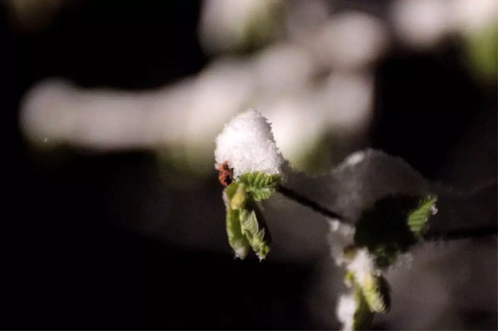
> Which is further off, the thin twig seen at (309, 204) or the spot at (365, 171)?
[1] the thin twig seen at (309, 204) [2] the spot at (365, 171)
2
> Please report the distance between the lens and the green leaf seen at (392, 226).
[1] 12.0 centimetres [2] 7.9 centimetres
1
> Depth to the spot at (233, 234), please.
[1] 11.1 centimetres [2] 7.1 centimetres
1
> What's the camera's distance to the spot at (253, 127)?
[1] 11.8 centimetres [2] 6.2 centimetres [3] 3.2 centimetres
1
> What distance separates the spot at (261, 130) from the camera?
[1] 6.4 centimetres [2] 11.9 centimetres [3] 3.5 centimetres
2
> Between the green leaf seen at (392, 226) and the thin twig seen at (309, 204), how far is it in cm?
1.9 centimetres
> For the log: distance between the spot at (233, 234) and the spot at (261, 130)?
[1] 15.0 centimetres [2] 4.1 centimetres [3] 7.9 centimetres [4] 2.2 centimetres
4
